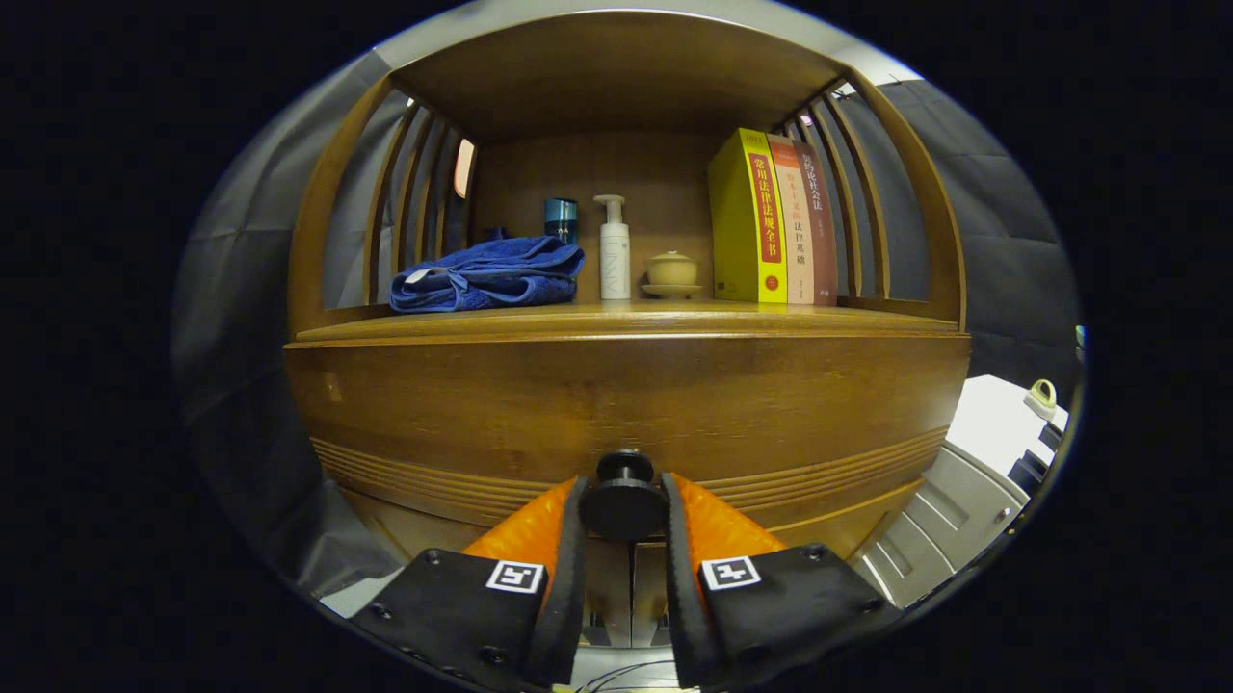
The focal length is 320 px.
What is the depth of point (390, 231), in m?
0.274
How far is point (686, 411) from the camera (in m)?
0.137
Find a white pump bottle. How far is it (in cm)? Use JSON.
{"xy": [614, 232], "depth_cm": 43.2}
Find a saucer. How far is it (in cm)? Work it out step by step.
Pixel: (661, 290)
Edge pixels: (645, 291), (698, 291)
Size in the image = 698 - 645 = 53 px
Real size ≈ 7.5 cm
Depth = focal length * real size / size in the image = 320 * 7.5 / 53 = 45.3 cm
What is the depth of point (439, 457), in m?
0.144
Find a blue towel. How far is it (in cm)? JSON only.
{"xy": [515, 270], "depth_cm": 23.7}
